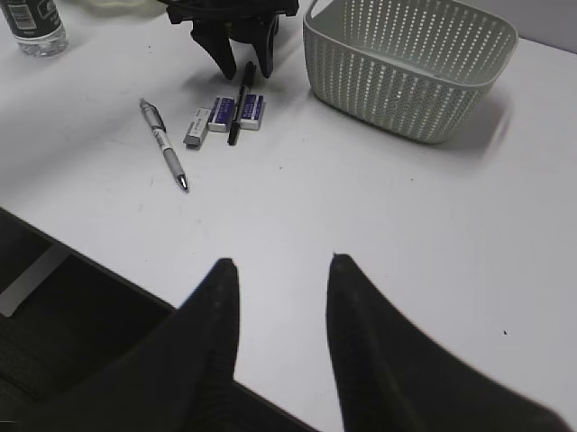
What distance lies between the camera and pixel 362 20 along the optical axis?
550 millimetres

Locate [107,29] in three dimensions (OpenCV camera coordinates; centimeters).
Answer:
(-24.1, -22.6, 58.9)

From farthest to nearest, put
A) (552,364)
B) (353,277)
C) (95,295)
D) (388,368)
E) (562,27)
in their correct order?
(95,295) > (562,27) > (552,364) > (353,277) > (388,368)

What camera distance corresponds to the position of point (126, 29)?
0.59 meters

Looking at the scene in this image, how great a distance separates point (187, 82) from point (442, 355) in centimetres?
50.4

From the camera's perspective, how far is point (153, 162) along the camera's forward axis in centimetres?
44.6

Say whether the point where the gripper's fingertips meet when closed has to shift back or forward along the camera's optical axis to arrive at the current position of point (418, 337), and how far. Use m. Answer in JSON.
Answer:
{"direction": "back", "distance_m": 0.040}

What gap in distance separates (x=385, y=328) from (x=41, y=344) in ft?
3.98

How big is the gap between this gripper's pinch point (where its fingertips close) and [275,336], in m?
0.23

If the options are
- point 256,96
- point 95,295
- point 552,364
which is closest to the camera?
point 552,364

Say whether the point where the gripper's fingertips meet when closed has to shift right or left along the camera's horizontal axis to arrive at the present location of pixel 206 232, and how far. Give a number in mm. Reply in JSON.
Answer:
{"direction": "left", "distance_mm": 74}

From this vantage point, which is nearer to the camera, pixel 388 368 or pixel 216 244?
pixel 388 368

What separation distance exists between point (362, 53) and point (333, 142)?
0.316 ft

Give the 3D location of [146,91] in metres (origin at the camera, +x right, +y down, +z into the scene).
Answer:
(-0.167, -0.126, 0.514)

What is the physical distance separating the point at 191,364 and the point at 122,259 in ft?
1.09

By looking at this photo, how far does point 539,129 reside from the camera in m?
0.50

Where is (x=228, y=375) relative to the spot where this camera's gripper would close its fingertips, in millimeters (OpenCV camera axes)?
(-13, 15, -20)

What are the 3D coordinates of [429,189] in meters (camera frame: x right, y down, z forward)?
(0.137, -0.010, 0.437)

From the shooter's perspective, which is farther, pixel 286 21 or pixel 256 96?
pixel 286 21

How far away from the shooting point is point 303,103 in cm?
51.2

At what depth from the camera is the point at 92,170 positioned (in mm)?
438

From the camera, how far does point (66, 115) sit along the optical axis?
0.48 m

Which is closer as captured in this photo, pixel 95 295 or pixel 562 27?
pixel 562 27

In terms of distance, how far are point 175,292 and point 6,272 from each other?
1.03 m

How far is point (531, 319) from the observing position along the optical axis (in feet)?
1.16

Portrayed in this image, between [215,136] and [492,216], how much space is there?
288 mm

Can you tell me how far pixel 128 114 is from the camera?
48.9 cm
